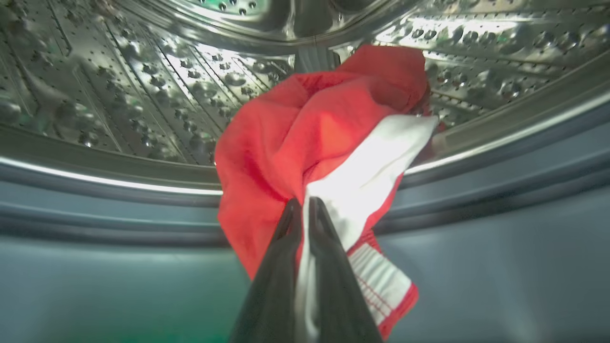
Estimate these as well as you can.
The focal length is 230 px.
Camera-to-surface at (112, 209) range? 12.7 cm.
What's the depth to the surface at (55, 226)? 11.5 cm.
Where along the depth axis is the surface at (106, 221), counting from the camera? 12.5 cm.
Give me the depth of the surface at (82, 189). 12.4 cm.
Give me the direct distance from the surface at (55, 226) to the surface at (82, 189). 2.3 cm.
how far the surface at (112, 209) from the surface at (106, 221) 0.7 cm.
